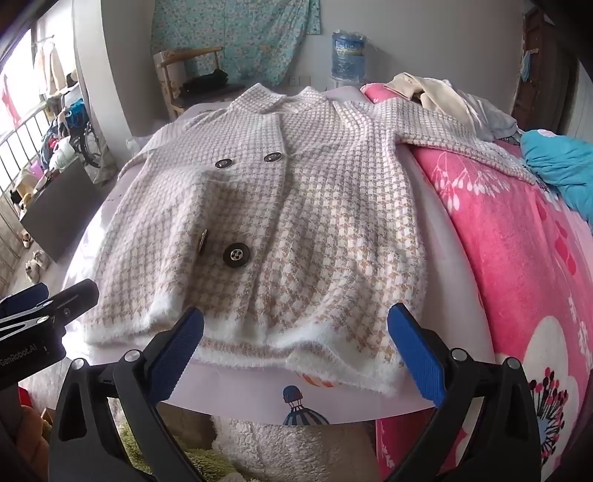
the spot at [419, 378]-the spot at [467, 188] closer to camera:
The spot at [419, 378].
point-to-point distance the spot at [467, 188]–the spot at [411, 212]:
12.2 cm.
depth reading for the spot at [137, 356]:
6.1 cm.
